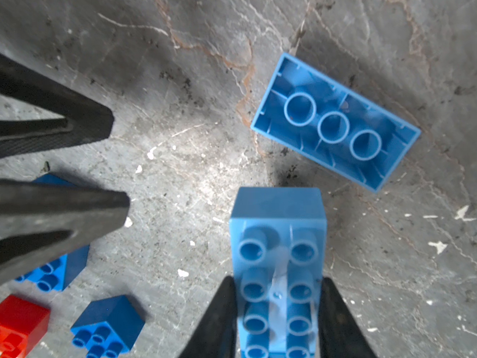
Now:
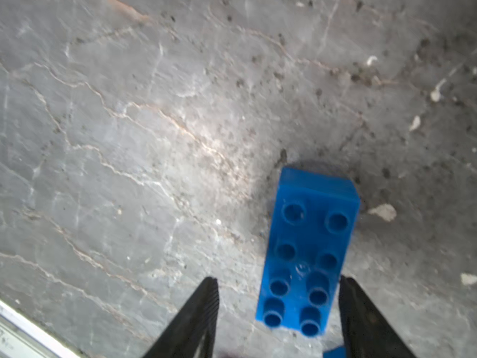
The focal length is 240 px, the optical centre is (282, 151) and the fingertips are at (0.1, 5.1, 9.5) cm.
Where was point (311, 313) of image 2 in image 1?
[46, 278]
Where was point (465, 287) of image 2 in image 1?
[181, 277]
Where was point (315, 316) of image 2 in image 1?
[49, 279]
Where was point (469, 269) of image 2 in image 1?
[182, 267]
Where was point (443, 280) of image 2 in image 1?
[166, 270]
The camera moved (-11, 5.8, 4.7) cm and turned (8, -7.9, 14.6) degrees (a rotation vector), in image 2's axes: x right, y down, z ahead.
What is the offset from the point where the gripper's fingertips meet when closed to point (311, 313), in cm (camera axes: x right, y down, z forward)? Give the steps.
Same point in image 1: (46, 278)
Lens distortion: small
Without the rotation = (46, 278) rotated by (-8, 7.9, -14.6) degrees = (126, 360)
Shift in x = 126 - 311 = -185 px
Pixels from centre = 126 - 282 = -156 px
Depth = (focal length · move right - pixels from centre · move ahead) / shift = (240 · (-11) - (-156) · 4.7) / (-185) = (-2640 - (-733.2)) / (-185) = -1906.8 / (-185) = 10.3 cm
Right of the camera ≈ 1.3 cm
Down from the camera ≈ 6.5 cm
Offset = (right, down, depth) - fingertips = (1.3, 6.5, 10.3) - (0.1, 5.1, 9.5) = (1.2, 1.4, 0.8) cm
Between the fingers? maybe
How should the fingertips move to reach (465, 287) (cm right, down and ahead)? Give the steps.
Same point in image 1: (181, 277)
Lens distortion: small
Without the rotation = (181, 277) rotated by (-8, 7.9, -14.6) degrees = (251, 336)
Shift in x = 251 - 465 = -214 px
Pixels from centre = 251 - 282 = -31 px
Depth = (focal length · move right - pixels from centre · move ahead) / shift = (240 · (-11) - (-31) · 4.7) / (-214) = (-2640 - (-145.7)) / (-214) = -2494.3 / (-214) = 11.7 cm
Right of the camera ≈ 9.0 cm
Down from the camera ≈ 6.2 cm
Offset = (right, down, depth) - fingertips = (9.0, 6.2, 11.7) - (0.1, 5.1, 9.5) = (8.9, 1.1, 2.2) cm
Between the fingers? no
